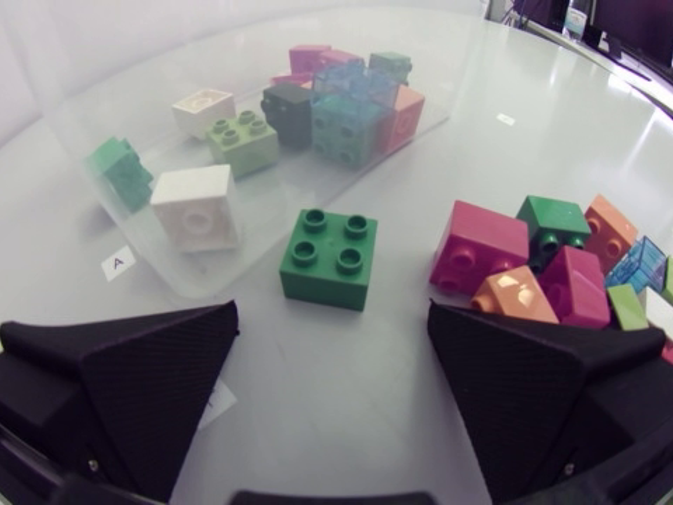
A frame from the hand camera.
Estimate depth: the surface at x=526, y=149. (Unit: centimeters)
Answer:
That's 19.9 centimeters.
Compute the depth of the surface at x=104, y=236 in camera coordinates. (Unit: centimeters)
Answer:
It's roughly 14.1 centimeters from the lens.
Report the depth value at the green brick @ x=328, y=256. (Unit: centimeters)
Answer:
Its depth is about 11.4 centimeters.
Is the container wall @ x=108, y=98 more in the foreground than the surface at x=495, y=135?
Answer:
Yes
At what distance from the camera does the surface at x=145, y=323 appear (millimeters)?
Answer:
61 millimeters from the camera.
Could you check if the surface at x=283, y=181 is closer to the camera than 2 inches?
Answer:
No
